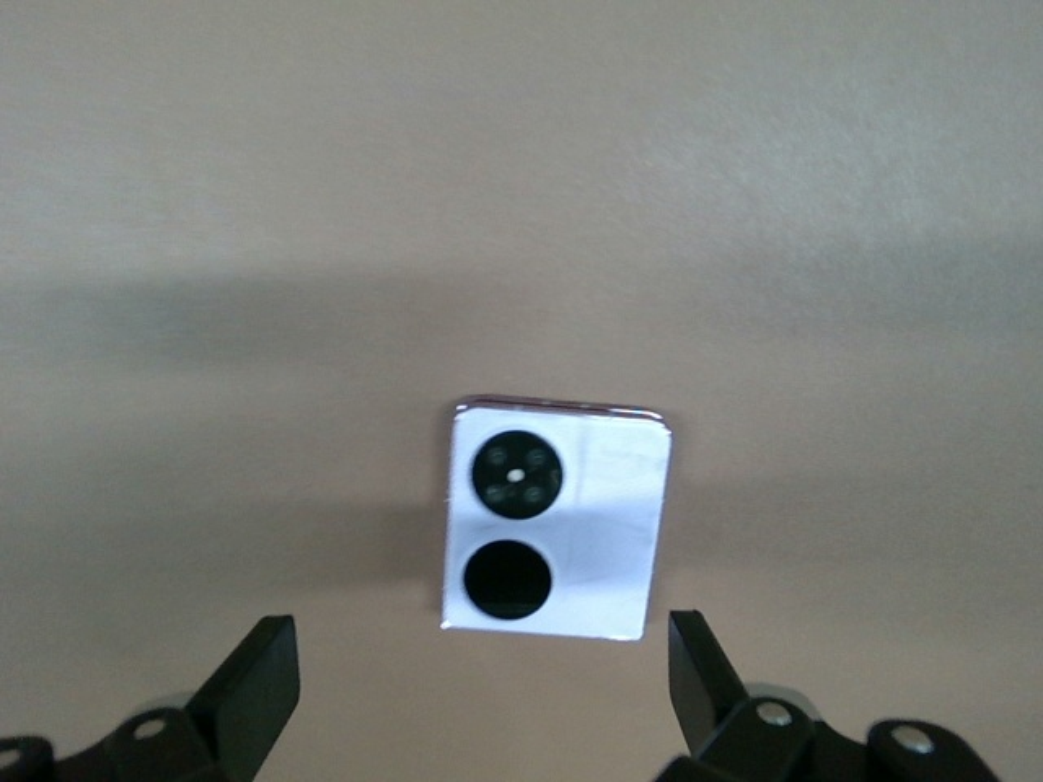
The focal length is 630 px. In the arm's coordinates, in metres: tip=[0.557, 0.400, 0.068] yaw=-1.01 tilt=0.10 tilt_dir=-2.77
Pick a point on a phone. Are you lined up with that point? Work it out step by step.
Phone: pixel (558, 518)
Where the gripper would land: (494, 539)
Offset right in the picture ≈ 0.022 m
Offset up in the picture ≈ 0.006 m
Picture right, in the arm's axes = (cos(yaw), sin(yaw)) = (cos(-1.01), sin(-1.01)) = (0.532, -0.847)
Picture up, in the arm's axes = (-sin(yaw), cos(yaw)) = (0.847, 0.532)
Move = offset right · picture right + offset up · picture up = 0.022 · (0.532, -0.847) + 0.006 · (0.847, 0.532) = (0.017, -0.015) m
New position = tip + move = (0.557, 0.400) + (0.017, -0.015) = (0.574, 0.385) m
Length of the move = √(0.017² + (-0.015)²) = 0.023 m
Lined up (within 0.02 m)? 0.023 ≥ 0.02, so no
